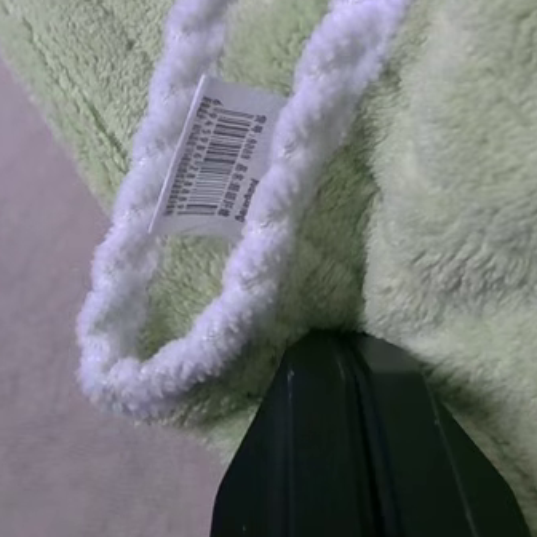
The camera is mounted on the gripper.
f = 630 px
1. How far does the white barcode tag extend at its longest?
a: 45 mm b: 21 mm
b
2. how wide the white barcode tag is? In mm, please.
12 mm
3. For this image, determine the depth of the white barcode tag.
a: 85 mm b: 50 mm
a
